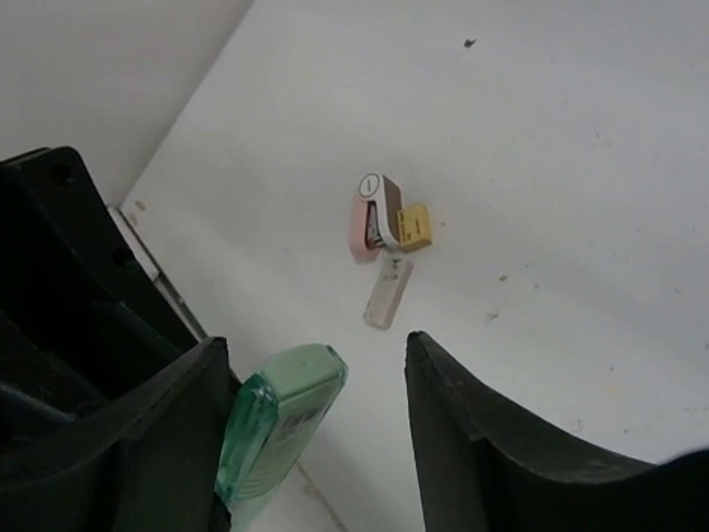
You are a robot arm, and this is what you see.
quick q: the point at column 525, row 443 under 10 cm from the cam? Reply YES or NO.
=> YES
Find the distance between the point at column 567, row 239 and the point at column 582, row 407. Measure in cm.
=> approx 10.7 cm
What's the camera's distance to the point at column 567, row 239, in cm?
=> Somewhere near 39.0 cm.
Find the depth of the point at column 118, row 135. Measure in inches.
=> Approximately 30.2 in.
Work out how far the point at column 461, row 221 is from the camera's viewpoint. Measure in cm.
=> I'd say 44.4 cm.
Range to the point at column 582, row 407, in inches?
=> The depth is 13.7 in.
